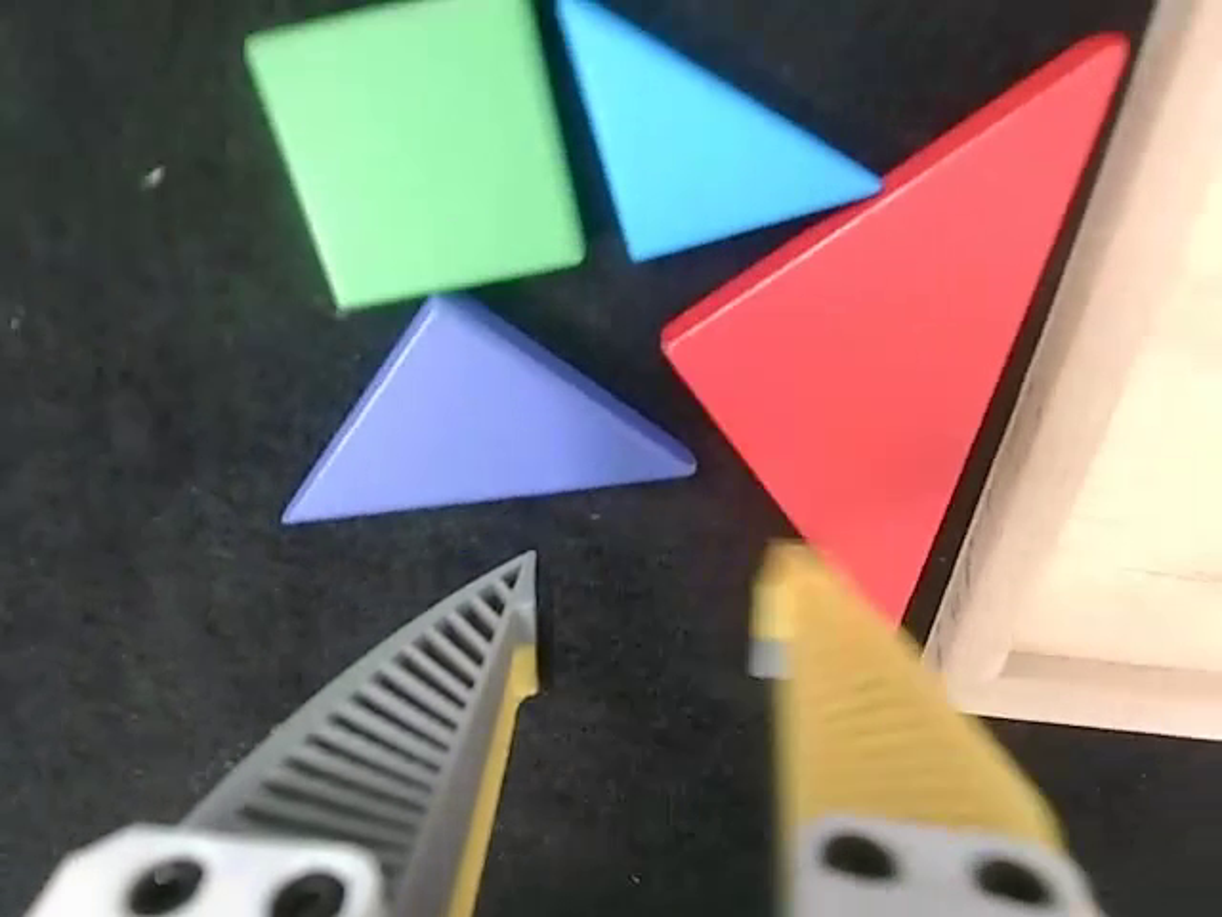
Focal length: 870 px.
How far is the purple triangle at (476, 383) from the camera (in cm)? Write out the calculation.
Actual span ≈ 3.3 cm
Opposite edges: (467, 300), (490, 501)
Span in pixels = √((490 − 467)² + (501 − 300)²) = 202 px
Distance = focal length × actual span ÷ span in pixels = 870 × 3.3 ÷ 202 = 14.2 cm
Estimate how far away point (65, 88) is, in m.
0.117
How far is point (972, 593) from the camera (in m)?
0.150
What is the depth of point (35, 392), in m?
0.137
